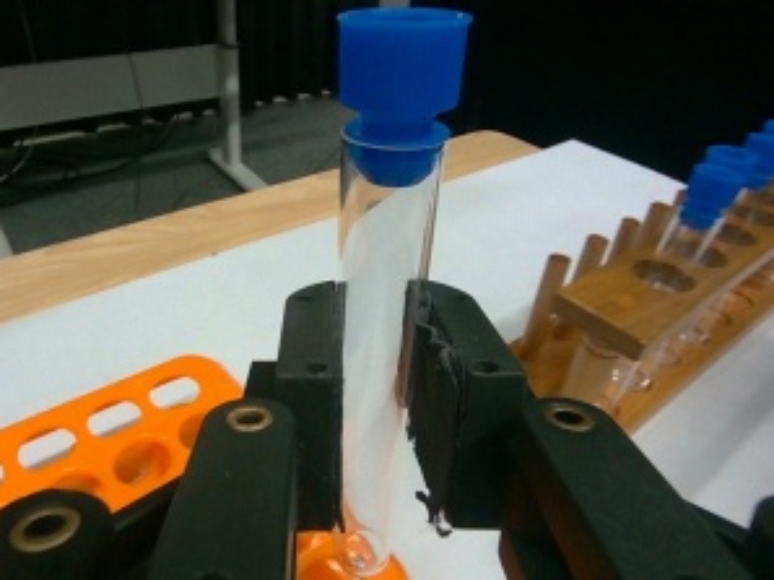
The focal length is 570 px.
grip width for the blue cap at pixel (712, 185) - 1.6 cm
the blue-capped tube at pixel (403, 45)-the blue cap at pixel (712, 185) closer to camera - the blue-capped tube
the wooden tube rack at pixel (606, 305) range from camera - 19.6 cm
